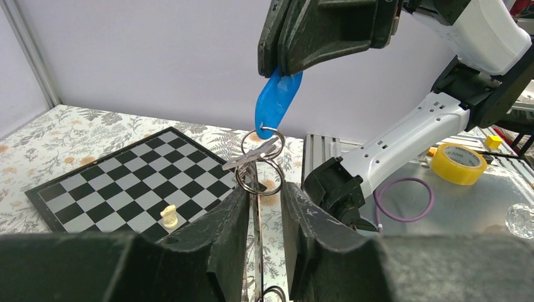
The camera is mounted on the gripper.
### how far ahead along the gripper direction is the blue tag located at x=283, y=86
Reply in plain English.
Ignoring sideways offset, the blue tag located at x=283, y=86 is ahead of the fingertips along the approach axis by 25 millimetres.

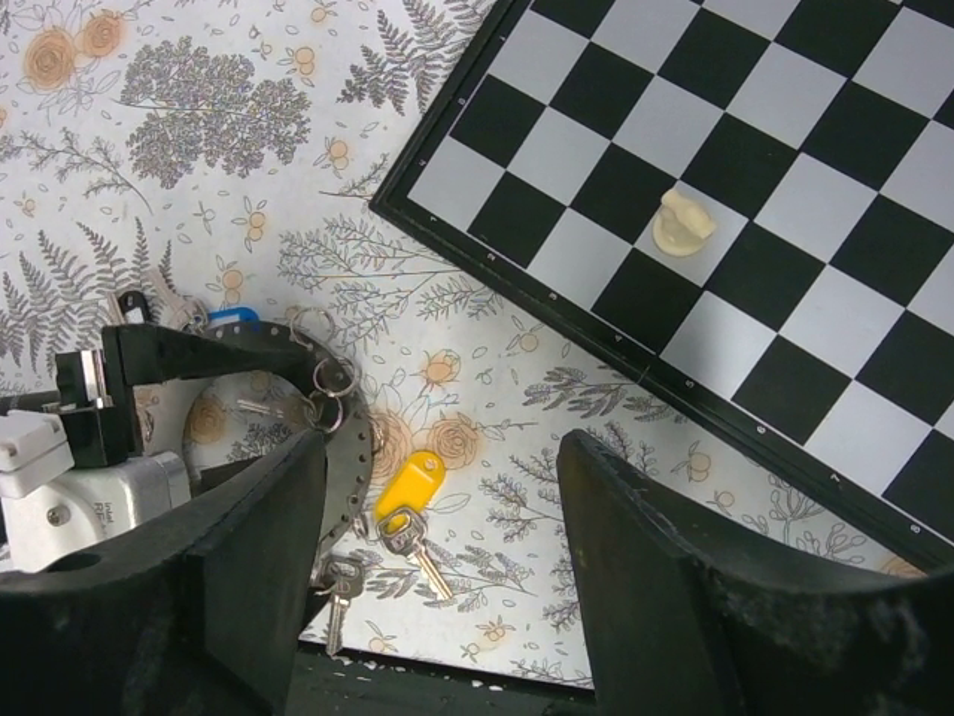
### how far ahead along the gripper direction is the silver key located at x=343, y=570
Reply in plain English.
Ignoring sideways offset, the silver key located at x=343, y=570 is ahead of the fingertips along the approach axis by 56 millimetres.

